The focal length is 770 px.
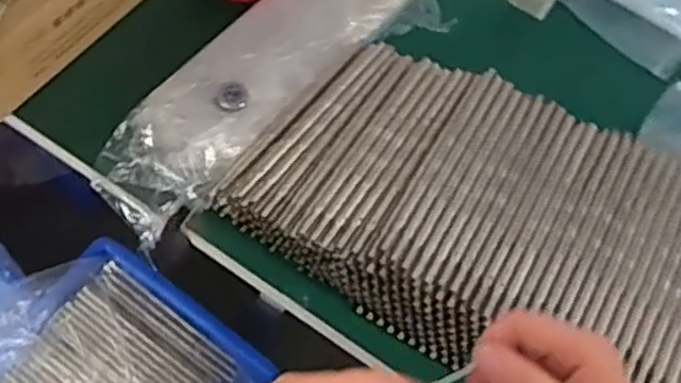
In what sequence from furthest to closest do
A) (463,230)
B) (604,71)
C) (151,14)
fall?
(604,71)
(151,14)
(463,230)

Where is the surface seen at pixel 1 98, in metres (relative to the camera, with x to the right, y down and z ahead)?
(-0.308, -0.084, 0.653)

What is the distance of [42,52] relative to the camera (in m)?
0.65

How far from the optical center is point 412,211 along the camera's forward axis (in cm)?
63.8

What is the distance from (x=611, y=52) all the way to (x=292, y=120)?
37.5 centimetres

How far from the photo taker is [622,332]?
642mm

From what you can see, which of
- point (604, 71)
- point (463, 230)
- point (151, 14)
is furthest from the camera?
point (604, 71)

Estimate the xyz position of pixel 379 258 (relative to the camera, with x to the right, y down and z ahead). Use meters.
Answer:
(0.026, 0.052, 0.622)

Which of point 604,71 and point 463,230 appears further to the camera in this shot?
point 604,71

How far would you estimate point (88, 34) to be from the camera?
2.271 feet

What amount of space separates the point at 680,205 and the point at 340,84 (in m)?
0.29

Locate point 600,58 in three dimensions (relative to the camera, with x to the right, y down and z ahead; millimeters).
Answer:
(262, -140, 869)

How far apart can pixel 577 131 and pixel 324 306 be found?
0.26m

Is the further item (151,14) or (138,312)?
(138,312)

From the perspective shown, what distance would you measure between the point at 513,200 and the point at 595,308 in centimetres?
10.1

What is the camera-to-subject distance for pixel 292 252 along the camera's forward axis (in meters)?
0.66

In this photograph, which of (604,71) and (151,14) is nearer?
(151,14)

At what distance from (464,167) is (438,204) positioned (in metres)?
0.04

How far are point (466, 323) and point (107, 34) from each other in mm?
419

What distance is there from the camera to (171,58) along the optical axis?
72.2 cm

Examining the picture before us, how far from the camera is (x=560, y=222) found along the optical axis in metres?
0.66

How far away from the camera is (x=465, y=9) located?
88.7 cm

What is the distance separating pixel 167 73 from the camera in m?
0.72
